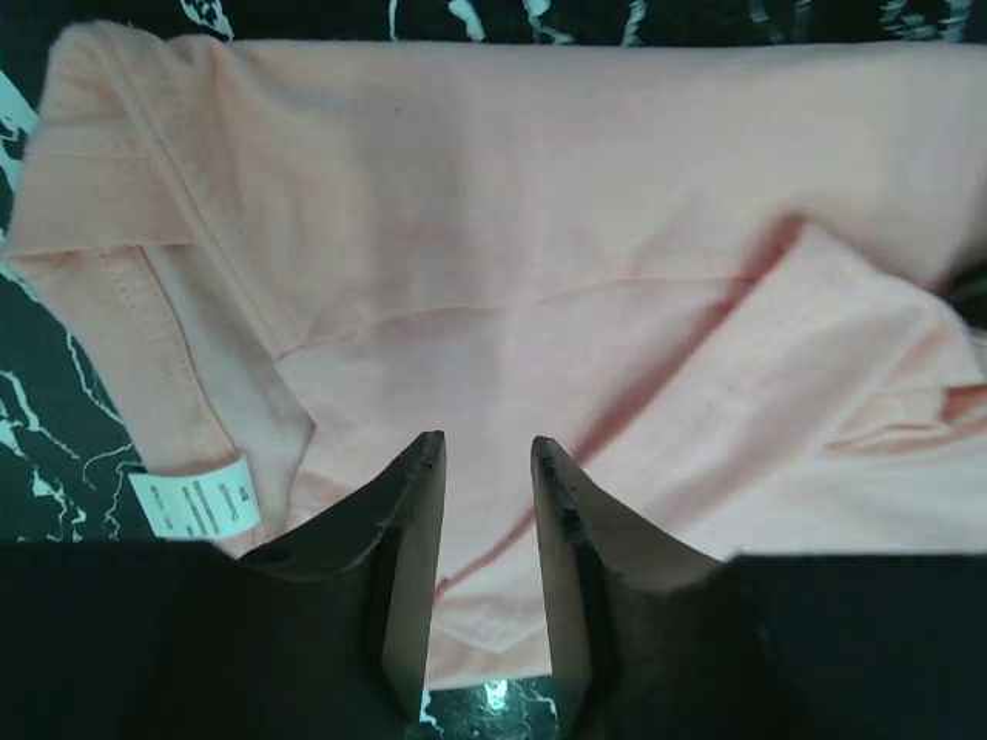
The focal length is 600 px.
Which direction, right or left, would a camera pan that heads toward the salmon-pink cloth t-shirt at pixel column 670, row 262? Right.
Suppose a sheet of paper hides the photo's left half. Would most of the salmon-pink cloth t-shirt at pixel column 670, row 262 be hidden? No.
